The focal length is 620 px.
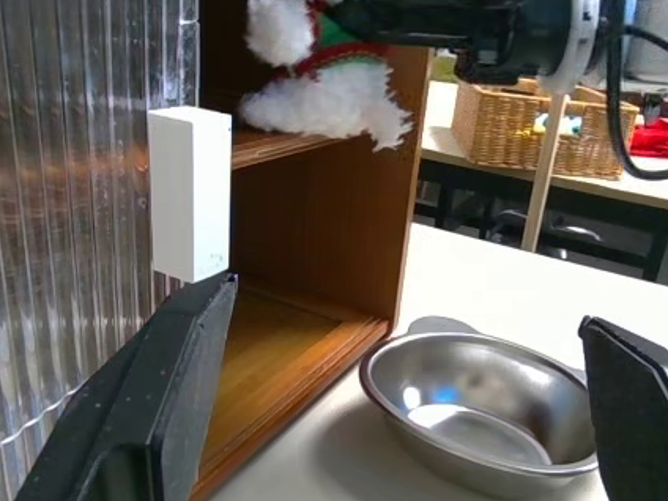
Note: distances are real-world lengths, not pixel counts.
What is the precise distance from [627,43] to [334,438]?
0.909 ft

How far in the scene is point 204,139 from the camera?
8.52 inches

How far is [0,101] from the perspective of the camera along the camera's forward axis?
17.4 cm

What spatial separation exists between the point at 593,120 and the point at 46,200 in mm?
1052

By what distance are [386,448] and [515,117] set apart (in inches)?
33.77

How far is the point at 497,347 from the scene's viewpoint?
426 millimetres

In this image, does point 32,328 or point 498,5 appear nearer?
point 32,328

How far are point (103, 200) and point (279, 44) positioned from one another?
0.404 ft

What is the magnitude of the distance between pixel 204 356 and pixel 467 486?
29.4 cm

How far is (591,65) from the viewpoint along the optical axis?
1.024 feet

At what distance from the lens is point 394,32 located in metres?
0.310

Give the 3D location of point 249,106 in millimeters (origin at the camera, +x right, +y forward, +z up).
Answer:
(-44, 331, 75)

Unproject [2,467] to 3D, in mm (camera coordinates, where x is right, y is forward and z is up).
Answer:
(-107, 204, -71)

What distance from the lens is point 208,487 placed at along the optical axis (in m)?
0.317

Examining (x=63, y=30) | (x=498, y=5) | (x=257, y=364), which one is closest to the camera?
(x=63, y=30)

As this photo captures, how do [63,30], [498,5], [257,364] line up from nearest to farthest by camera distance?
[63,30]
[498,5]
[257,364]

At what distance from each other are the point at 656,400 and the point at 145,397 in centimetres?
6.5

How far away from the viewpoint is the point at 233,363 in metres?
0.411

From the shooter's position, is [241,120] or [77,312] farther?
[241,120]

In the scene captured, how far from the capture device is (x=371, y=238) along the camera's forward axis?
17.95 inches

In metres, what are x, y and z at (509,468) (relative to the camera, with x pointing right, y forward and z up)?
(0.091, 0.310, -0.113)

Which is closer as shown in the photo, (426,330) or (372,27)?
(372,27)

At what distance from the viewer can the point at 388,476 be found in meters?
0.351
